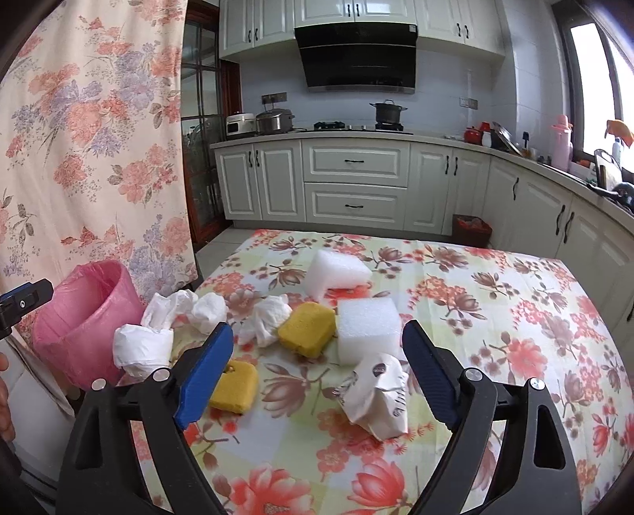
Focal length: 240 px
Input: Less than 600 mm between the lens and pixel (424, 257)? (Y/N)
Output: Y
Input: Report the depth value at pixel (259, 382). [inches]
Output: 9.6 in
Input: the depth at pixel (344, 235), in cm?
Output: 53.3 cm
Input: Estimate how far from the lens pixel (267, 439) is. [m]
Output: 0.186 m
